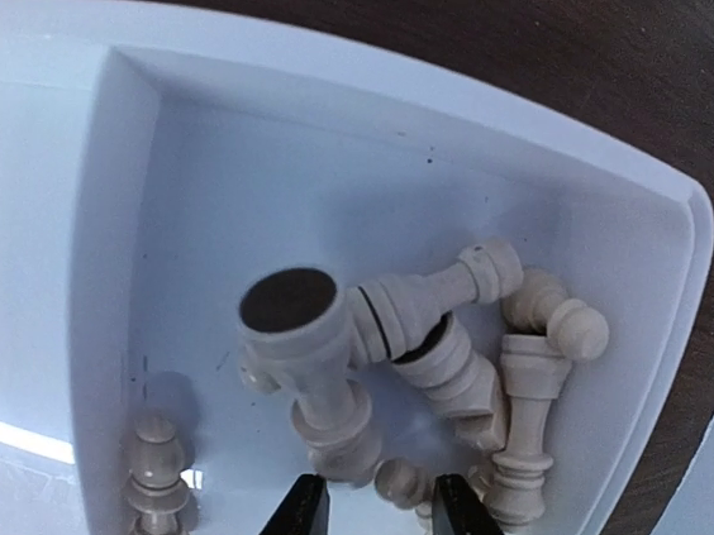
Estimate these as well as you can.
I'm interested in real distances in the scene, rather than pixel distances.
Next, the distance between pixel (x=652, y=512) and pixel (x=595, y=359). 154 millimetres.
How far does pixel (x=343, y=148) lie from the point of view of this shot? 83 millimetres.
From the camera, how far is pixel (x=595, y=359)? 84 millimetres.
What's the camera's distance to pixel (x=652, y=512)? 154 millimetres.
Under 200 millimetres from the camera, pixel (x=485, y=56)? Yes.
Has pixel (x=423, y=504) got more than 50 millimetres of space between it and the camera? Yes.
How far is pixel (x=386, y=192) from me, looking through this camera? 87 millimetres.
